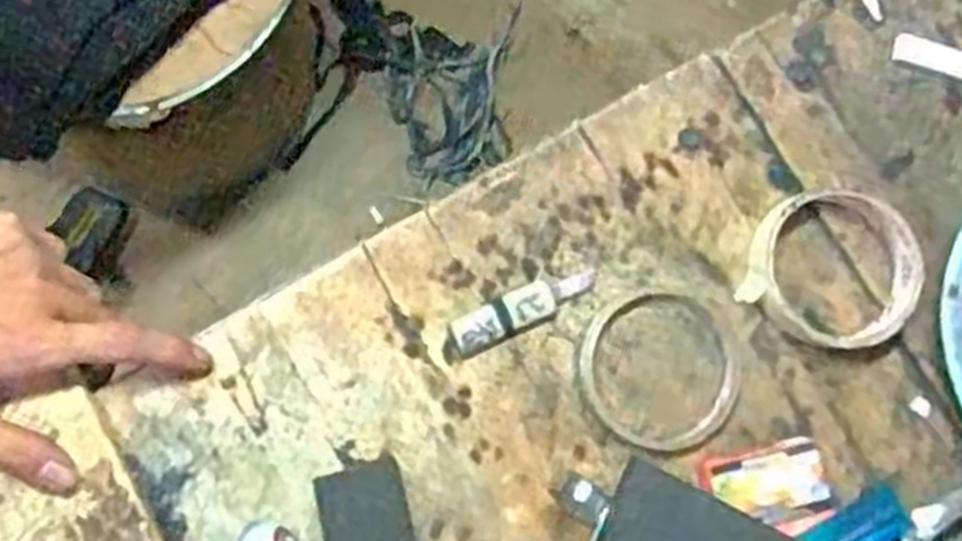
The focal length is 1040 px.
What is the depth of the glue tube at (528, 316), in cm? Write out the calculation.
Opposite edges: (444, 346), (595, 274)
Actual size ~ 8.8 cm
Size in the image = sqrt((595 - 444)**2 + (346 - 274)**2) = 167 px
Distance = focal length * actual size / size in the image = 1040 * 8.8 / 167 = 54.8 cm
